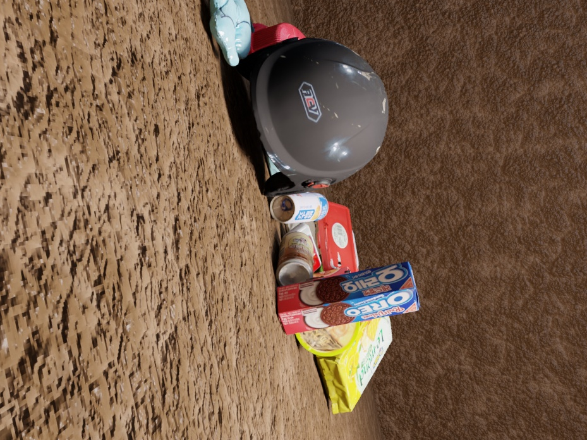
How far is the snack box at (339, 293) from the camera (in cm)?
86.7
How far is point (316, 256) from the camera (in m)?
1.080
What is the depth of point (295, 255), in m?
0.918
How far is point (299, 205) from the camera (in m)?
1.000
